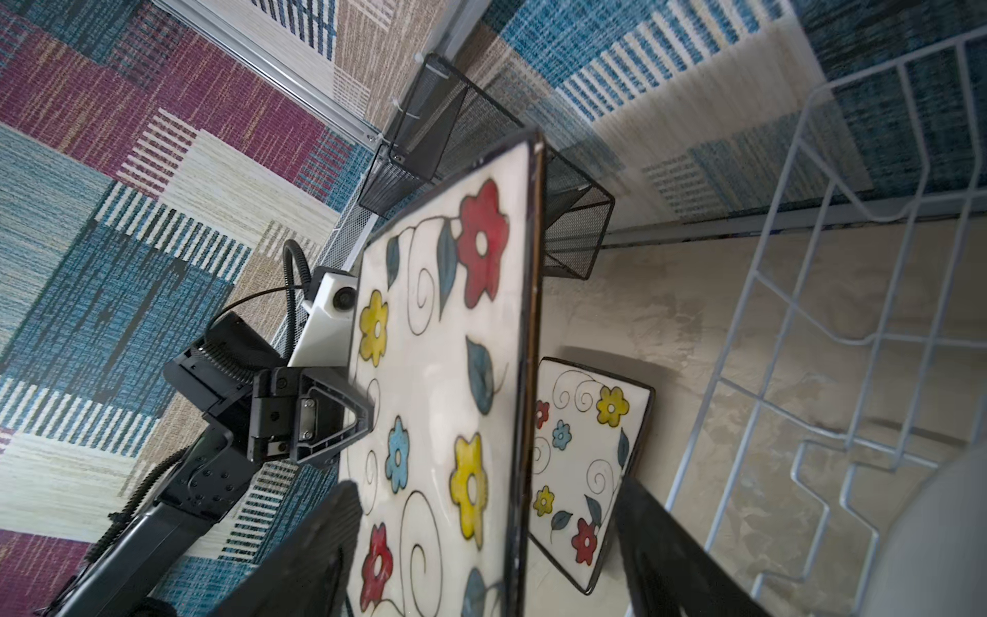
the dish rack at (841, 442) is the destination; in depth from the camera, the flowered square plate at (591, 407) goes closer
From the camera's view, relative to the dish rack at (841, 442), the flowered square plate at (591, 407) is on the left.
